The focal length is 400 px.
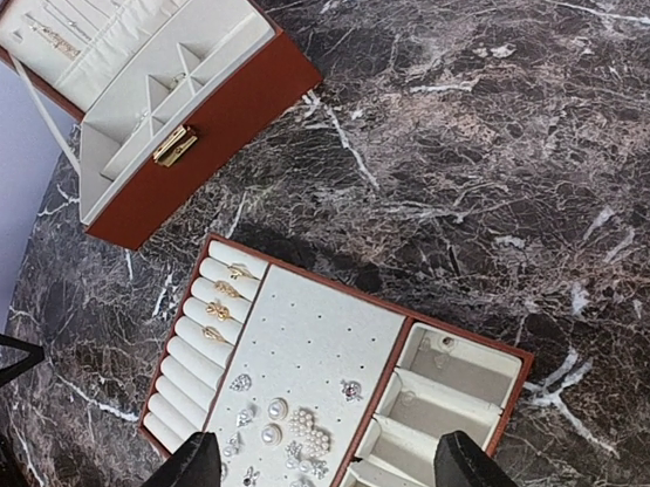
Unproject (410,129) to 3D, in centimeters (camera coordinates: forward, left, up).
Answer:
(24.1, -5.4, 7.2)

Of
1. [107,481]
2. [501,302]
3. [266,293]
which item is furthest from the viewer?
[107,481]

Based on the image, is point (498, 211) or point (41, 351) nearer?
point (498, 211)

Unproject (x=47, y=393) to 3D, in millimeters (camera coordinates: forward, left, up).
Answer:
(375, 330, -177)

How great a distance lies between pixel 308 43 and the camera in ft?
1.04

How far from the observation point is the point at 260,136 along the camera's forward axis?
0.31 metres

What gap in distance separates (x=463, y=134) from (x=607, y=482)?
20.4 centimetres

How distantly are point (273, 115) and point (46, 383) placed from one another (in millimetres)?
406

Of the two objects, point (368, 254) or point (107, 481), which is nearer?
point (368, 254)

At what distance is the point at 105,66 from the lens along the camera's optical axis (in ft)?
1.20

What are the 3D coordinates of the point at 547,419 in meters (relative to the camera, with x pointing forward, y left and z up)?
(0.155, -0.104, -0.082)

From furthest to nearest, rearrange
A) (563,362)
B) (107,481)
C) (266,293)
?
(107,481)
(266,293)
(563,362)

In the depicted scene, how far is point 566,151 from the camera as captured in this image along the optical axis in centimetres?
18.8

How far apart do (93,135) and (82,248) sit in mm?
132

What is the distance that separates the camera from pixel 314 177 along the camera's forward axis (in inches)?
10.54

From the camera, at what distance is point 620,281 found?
6.16 inches

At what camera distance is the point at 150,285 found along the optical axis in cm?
32.2

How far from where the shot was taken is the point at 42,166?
0.58m

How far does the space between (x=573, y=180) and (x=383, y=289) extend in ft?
0.40

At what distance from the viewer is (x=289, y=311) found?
21.6cm

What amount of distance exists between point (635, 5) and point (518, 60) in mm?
106

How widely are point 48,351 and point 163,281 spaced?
23.8cm

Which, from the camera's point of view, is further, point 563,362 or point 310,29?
point 310,29
